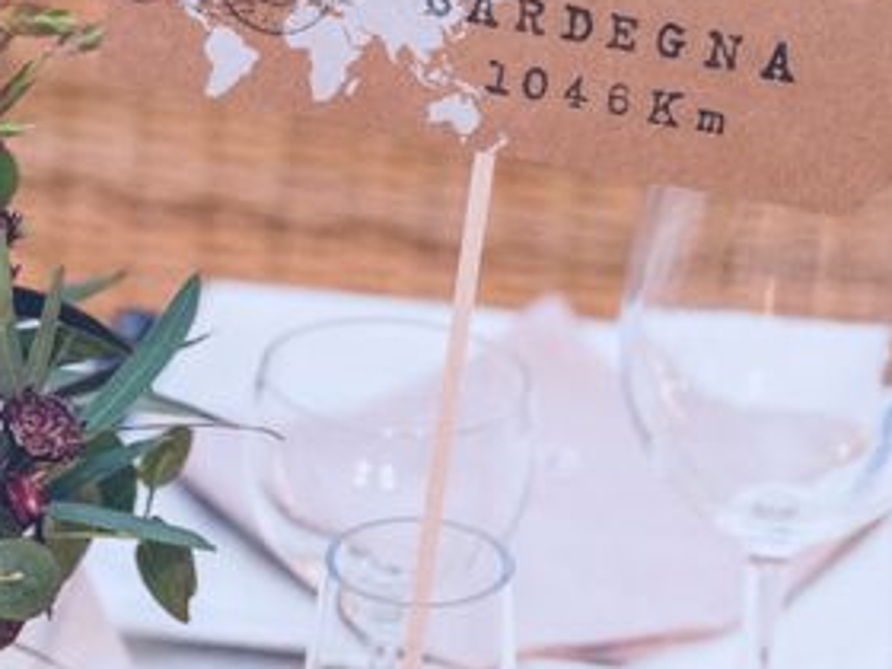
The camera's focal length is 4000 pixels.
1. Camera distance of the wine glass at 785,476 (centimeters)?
101 cm.
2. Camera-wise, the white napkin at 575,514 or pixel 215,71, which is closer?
Pixel 215,71.
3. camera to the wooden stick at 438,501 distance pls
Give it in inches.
36 in.
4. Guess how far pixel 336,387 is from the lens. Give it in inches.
42 in.
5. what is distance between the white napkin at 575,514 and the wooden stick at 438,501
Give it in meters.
0.25 m.
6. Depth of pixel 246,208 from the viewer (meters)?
1.53 m.
